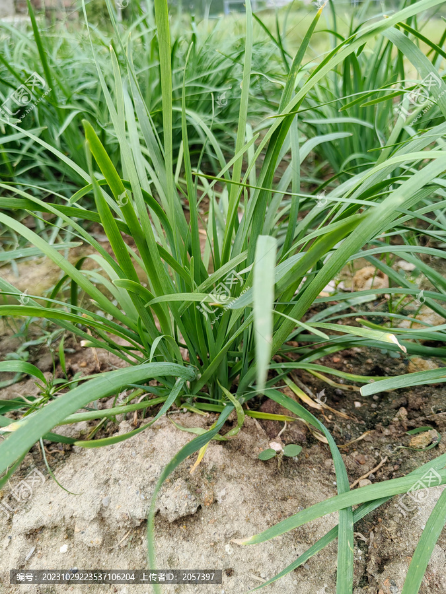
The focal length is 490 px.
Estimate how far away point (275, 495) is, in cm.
30.8
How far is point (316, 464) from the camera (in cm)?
32.7
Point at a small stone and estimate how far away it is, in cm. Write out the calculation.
Pixel: (178, 501)
Opposite edges: (162, 515), (189, 490)
Apparent size = sqrt((189 - 162)^2 + (515 - 490)^2) = 37 px
Actual size: about 2.3 cm
Distance from the camera = focal length * actual size / apparent size = 490 * 2.3 / 37 = 30.5 cm
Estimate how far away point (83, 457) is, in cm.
33.2
